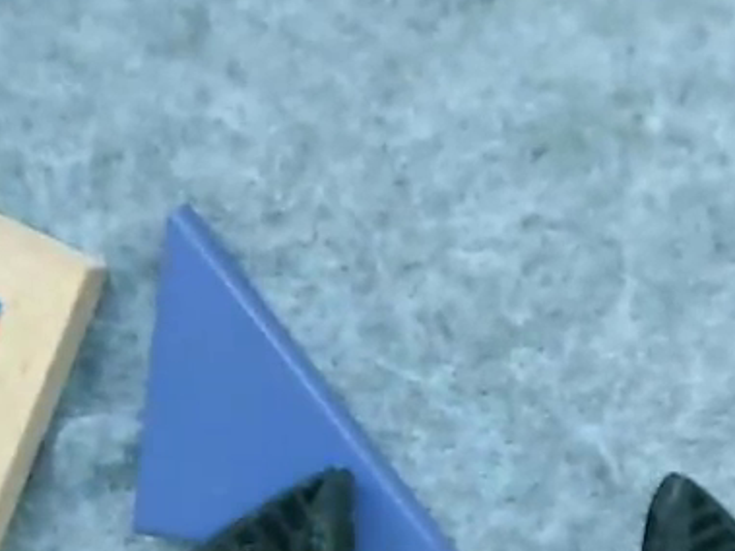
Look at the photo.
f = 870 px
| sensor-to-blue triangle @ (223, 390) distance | 12.6 centimeters. |
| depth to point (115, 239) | 13.2 centimeters. |
